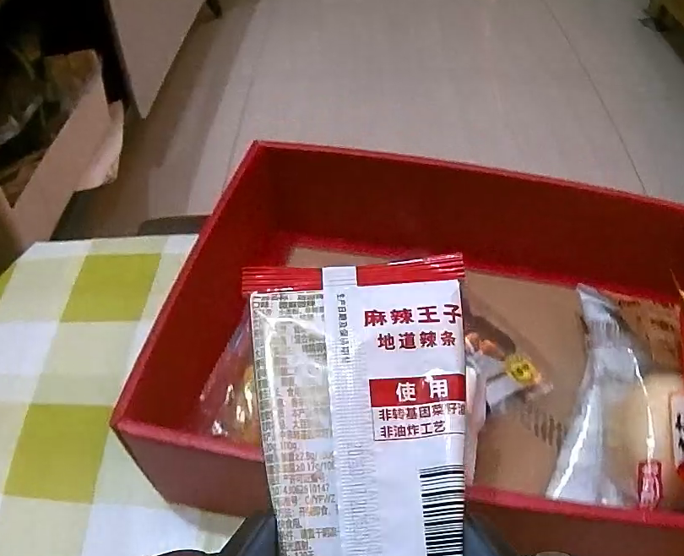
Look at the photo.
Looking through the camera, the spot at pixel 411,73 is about 104.0 centimetres away.
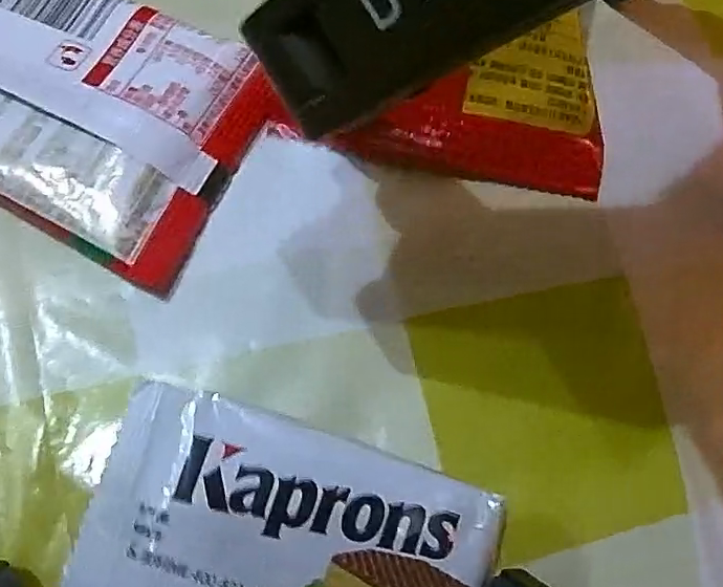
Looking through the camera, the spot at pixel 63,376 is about 14.9 centimetres away.
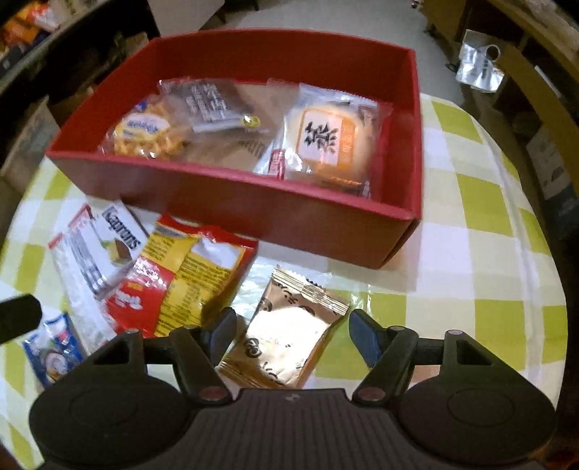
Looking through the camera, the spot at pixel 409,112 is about 14.6 centimetres away.
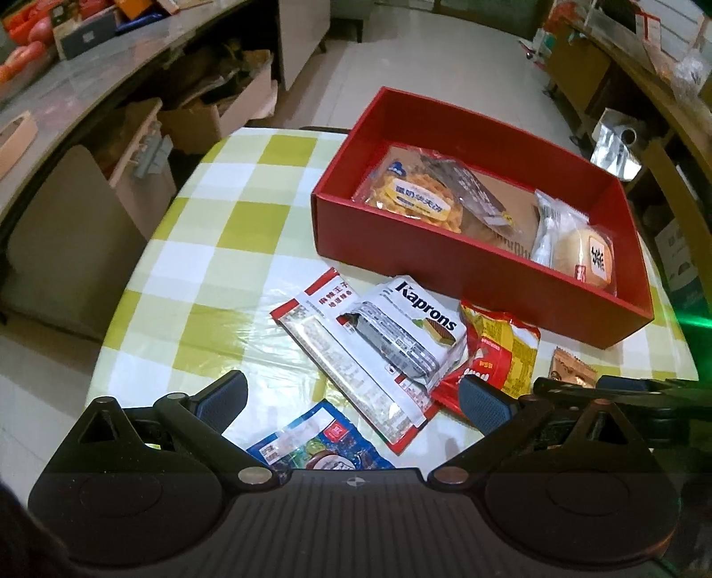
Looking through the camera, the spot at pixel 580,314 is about 21.5 centimetres away.
